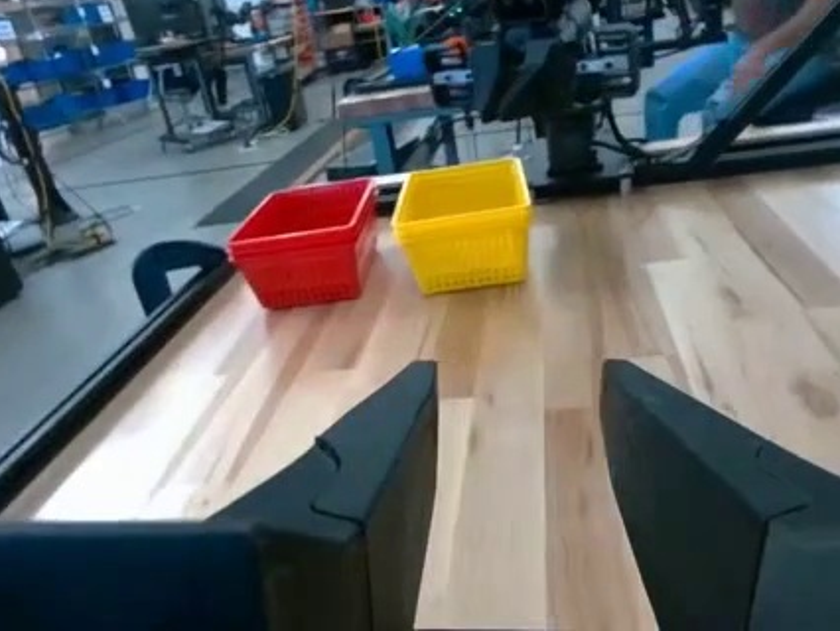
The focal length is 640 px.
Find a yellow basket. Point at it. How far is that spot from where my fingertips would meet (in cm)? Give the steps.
Where the fingertips would meet: pixel (529, 393), depth ≈ 11.0 cm
Yellow basket: pixel (480, 190), depth ≈ 65.9 cm
Ahead = object depth − fingertip depth = 65.9 − 11.0 = 54.9 cm
Right of the fingertips ≈ 0.0 cm
Down from the fingertips ≈ -11.4 cm
Straight-line distance = √(ahead² + right² + down²) = √(54.9² + 0.0² + (-11.4)²) = 56.1 cm
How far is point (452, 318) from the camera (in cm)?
51.9
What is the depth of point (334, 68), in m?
4.620
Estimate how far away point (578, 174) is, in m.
0.738
